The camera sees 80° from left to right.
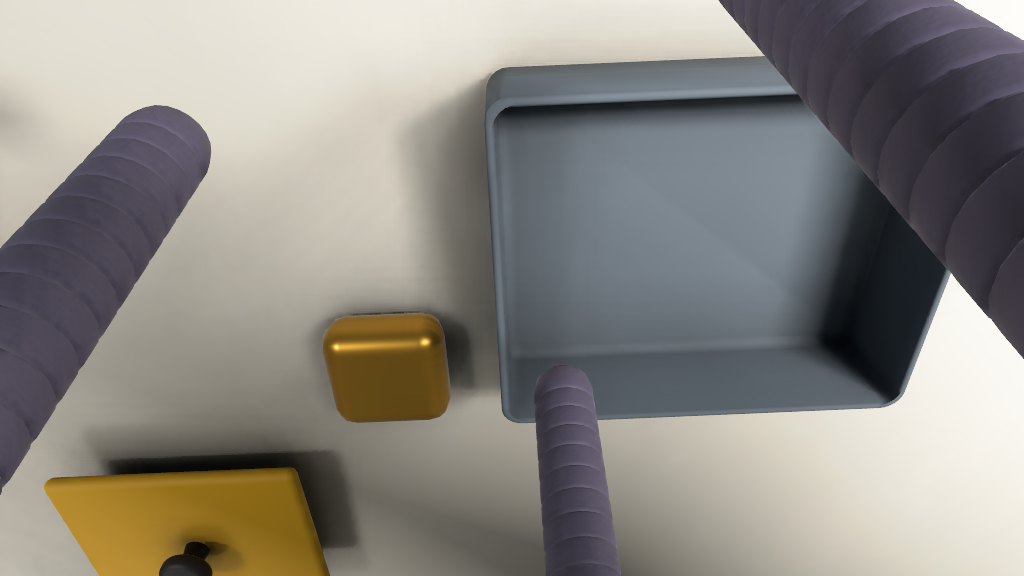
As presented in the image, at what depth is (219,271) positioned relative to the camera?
0.848 ft

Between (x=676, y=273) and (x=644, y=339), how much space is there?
0.036 metres

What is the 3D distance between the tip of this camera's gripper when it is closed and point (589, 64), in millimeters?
97

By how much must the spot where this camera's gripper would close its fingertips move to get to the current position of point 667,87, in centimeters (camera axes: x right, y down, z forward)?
(5.0, -3.7, 4.3)

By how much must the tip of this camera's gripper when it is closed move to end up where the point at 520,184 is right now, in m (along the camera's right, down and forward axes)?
(0.008, -0.018, 0.099)

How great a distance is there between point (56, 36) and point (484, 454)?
0.814ft

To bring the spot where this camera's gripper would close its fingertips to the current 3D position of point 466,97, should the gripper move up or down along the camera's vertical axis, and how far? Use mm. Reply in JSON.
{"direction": "up", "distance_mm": 47}

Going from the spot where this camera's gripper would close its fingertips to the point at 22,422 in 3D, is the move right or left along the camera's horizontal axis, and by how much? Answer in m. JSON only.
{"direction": "left", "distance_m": 0.054}

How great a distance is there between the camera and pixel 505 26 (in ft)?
0.691

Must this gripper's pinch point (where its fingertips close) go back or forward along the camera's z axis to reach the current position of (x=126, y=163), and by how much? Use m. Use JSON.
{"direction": "back", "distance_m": 0.037}

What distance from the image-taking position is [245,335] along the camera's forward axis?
10.87 inches

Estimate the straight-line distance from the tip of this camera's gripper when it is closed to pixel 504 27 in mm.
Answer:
98

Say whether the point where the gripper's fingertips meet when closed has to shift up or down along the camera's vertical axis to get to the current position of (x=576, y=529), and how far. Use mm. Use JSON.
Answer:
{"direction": "down", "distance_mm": 76}

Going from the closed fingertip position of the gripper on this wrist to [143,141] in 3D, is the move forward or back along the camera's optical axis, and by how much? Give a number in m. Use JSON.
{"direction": "back", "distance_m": 0.030}

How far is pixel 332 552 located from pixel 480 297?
19.7 cm

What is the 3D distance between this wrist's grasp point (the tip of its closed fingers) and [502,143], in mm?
94

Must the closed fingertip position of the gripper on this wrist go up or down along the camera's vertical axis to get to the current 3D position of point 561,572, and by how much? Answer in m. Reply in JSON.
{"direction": "down", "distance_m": 0.084}

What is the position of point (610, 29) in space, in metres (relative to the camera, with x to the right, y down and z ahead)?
(0.034, -0.089, 0.212)

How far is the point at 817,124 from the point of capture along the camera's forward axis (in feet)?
0.748

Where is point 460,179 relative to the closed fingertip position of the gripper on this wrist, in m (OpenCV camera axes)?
(-0.016, -0.020, 0.100)
